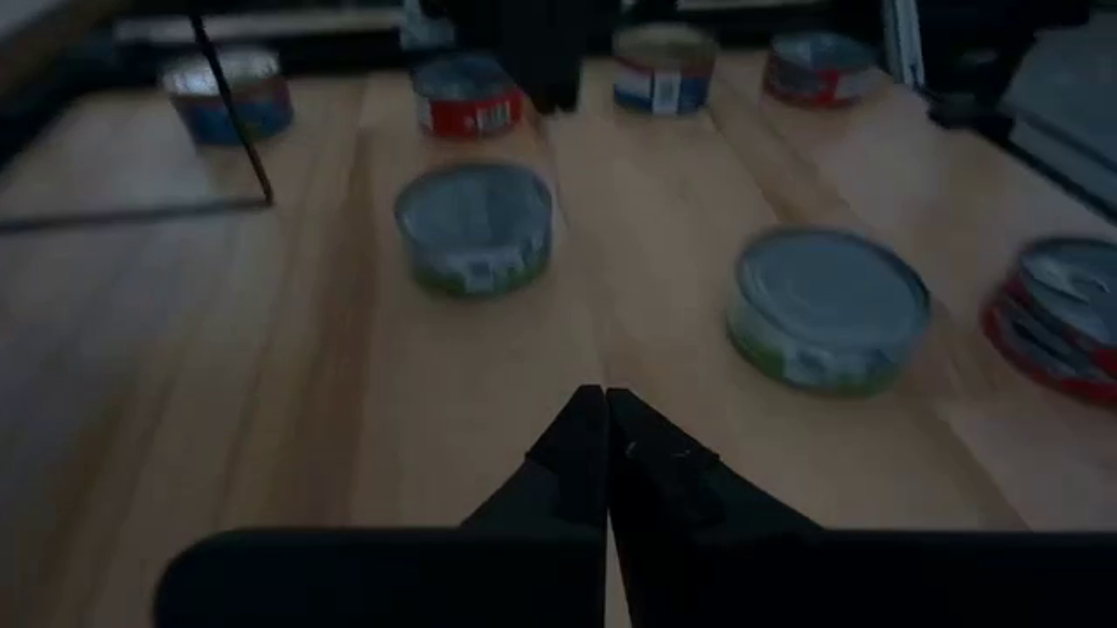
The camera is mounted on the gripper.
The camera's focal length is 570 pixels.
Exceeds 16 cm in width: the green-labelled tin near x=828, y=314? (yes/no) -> No.
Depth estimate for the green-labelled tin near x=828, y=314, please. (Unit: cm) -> Approx. 24.3 cm.
